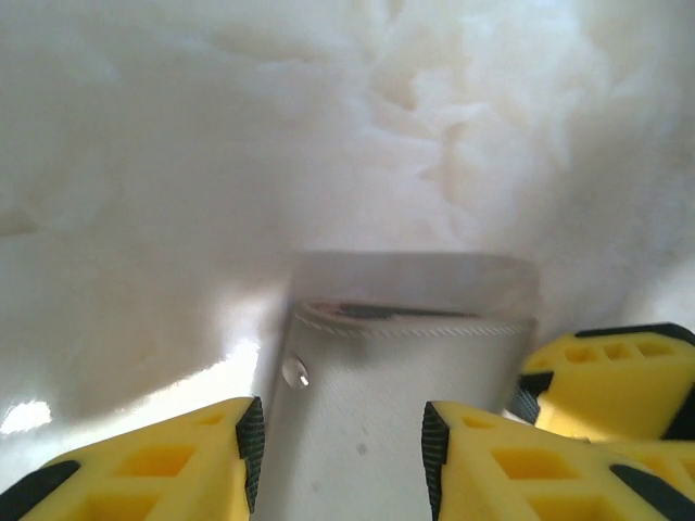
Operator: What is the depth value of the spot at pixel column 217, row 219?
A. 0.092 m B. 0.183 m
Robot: A. 0.092 m
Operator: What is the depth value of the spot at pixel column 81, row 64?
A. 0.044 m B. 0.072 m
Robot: B. 0.072 m
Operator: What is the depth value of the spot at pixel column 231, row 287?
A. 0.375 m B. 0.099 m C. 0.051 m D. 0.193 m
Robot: B. 0.099 m
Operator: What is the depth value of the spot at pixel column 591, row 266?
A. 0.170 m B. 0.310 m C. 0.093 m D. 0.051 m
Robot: A. 0.170 m
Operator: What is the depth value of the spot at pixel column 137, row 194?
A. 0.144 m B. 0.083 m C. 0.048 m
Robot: B. 0.083 m
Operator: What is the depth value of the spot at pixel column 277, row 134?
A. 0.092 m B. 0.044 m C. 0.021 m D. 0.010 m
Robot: A. 0.092 m
